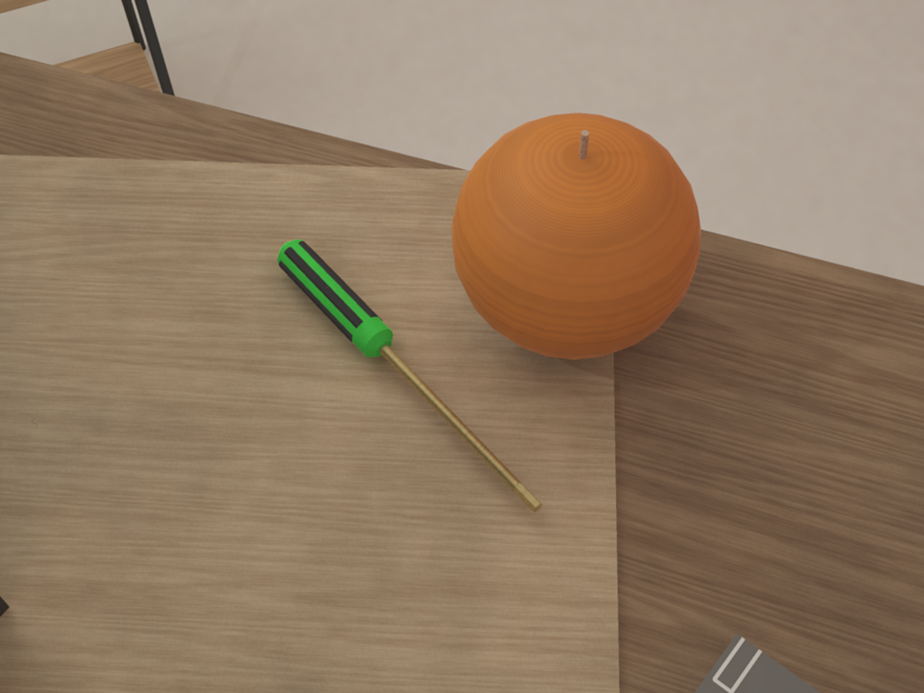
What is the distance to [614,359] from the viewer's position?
0.414 metres

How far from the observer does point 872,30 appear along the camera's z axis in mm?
1744

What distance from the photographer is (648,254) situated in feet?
1.174

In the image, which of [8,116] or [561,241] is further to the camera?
[8,116]

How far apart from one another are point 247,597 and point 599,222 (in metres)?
0.160

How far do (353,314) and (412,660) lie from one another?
0.123 meters

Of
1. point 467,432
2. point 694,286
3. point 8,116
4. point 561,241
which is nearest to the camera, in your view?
point 561,241

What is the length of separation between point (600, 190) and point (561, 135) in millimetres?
26

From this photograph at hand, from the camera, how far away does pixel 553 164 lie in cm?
36.1

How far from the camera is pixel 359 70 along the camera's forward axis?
1712mm

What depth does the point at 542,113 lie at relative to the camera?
1655 mm

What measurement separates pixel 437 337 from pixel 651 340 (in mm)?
77

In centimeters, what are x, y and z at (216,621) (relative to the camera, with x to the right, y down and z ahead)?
(-7.6, 8.5, 35.8)

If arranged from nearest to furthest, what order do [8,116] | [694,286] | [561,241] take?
1. [561,241]
2. [694,286]
3. [8,116]

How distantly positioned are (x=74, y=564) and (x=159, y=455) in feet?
0.148

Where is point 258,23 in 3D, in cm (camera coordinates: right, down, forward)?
(-31.3, -49.7, 177.6)

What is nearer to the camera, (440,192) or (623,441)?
(623,441)

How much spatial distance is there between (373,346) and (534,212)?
0.271 feet

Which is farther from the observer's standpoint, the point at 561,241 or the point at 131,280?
the point at 131,280

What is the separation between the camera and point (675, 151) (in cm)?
160.8

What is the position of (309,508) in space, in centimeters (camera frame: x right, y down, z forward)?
(-5.0, 5.3, 38.0)

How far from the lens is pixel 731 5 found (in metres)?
1.783

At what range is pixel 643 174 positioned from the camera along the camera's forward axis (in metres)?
0.362
